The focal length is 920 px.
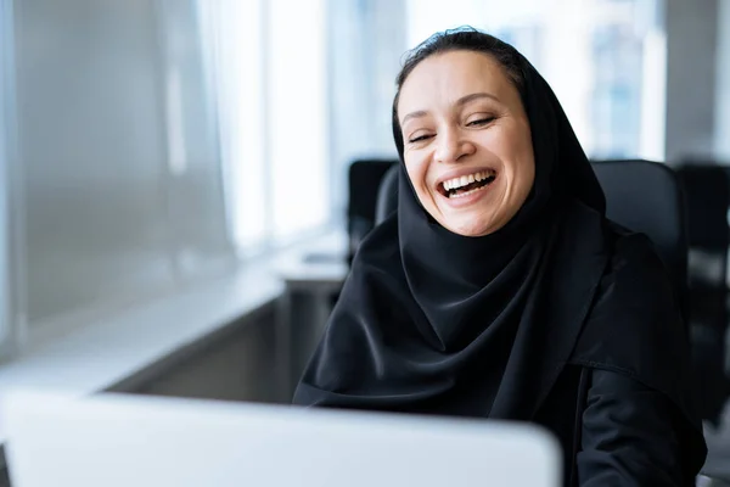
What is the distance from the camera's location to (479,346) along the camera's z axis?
1279mm

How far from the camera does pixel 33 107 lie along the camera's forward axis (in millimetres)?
1949

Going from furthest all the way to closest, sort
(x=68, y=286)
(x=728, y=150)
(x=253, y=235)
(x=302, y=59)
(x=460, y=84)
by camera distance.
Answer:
(x=728, y=150) → (x=302, y=59) → (x=253, y=235) → (x=68, y=286) → (x=460, y=84)

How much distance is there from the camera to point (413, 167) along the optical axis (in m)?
1.35

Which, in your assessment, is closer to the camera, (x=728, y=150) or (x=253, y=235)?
(x=253, y=235)

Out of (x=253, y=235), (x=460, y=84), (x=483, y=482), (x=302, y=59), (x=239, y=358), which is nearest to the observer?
(x=483, y=482)

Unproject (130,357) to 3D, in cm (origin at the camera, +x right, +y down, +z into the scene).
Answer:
(-51, 25, 200)

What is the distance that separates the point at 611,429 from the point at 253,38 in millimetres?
2491

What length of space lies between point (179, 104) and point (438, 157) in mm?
1495

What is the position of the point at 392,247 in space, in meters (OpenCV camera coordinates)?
(0.04, 0.01, 1.48)

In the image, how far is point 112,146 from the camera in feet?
7.39

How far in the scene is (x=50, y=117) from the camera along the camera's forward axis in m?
2.01

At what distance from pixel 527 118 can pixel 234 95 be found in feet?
6.26

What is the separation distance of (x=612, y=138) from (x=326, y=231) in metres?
2.25

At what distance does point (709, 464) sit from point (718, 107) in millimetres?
2902

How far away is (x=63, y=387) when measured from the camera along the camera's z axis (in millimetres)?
1766

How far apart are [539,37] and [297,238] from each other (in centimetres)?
252

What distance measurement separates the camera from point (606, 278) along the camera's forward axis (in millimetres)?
1283

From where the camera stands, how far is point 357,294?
56.2 inches

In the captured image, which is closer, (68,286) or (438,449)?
(438,449)

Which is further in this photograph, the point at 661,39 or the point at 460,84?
the point at 661,39

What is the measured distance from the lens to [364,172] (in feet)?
7.94

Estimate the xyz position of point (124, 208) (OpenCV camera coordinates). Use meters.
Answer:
(-0.61, -0.09, 2.34)
